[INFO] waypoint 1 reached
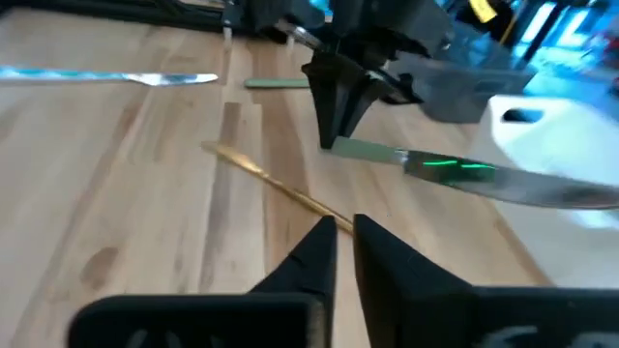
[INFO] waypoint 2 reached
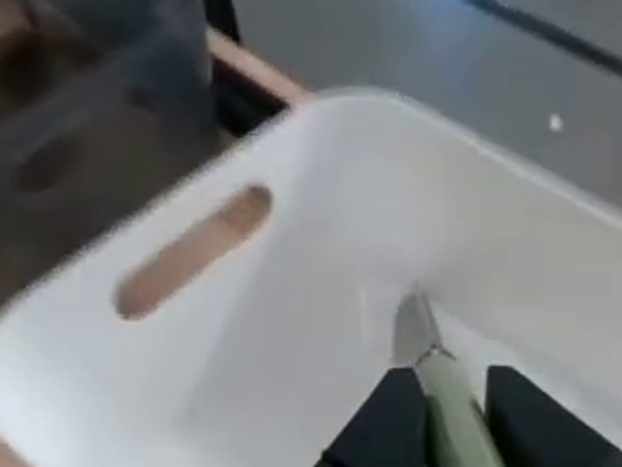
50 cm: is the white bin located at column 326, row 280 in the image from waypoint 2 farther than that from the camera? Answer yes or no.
No
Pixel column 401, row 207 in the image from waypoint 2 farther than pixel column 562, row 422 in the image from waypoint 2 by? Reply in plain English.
16 cm more distance.
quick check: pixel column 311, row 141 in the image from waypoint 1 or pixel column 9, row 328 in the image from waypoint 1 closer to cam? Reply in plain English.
Pixel column 9, row 328 in the image from waypoint 1 is in front.
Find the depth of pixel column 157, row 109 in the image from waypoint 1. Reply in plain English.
Somewhere near 34 cm.
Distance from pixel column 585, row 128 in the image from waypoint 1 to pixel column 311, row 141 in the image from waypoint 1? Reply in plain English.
Straight line: 31 cm.
